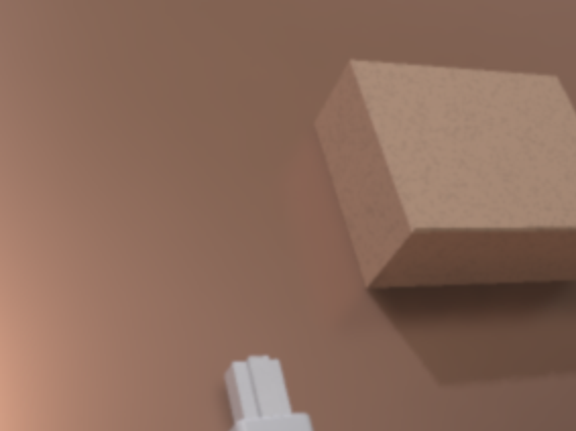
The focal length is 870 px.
Prompt: I'd like the distance from the camera to the spot at pixel x=448, y=100. Round it.
Response: Roughly 25 cm

Prompt: Let me know the depth of the box near x=467, y=177. Round it.
Response: Roughly 24 cm

Prompt: The spot at pixel x=448, y=100 is how far from the box near x=467, y=177? Round it.
Response: Roughly 3 cm

Prompt: Find the distance between the spot at pixel x=23, y=218 and the spot at pixel x=149, y=332. Round it.
Response: Roughly 4 cm

Prompt: Tell me the distance from the camera to the spot at pixel x=23, y=218. Round it.
Response: Roughly 22 cm

Prompt: Work out how far the spot at pixel x=334, y=332 is from the camera's viewpoint. Round it.
Response: Roughly 23 cm

Prompt: Please give distance of the spot at pixel x=334, y=332 from the spot at pixel x=495, y=401. Round it.
Response: Roughly 5 cm

Prompt: Range to the spot at pixel x=495, y=401? Round it.
Response: Roughly 23 cm

